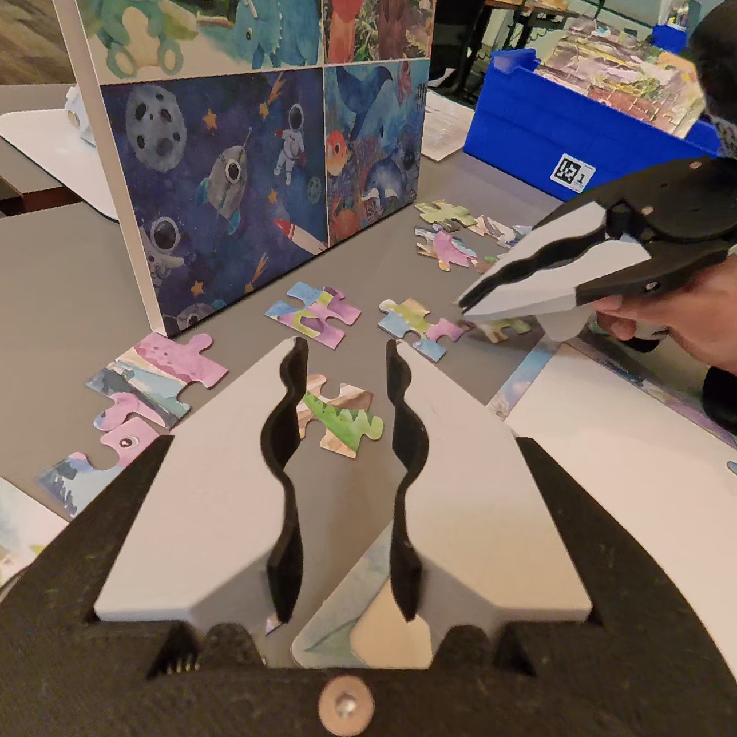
distance from the surface at (103, 24) to the surface at (323, 422) is roughly 17.6 cm
distance from the surface at (364, 458) to the surface at (262, 60) is roughly 20.5 cm
distance from the surface at (285, 375) to the surface at (170, 603) is roughly 6.5 cm
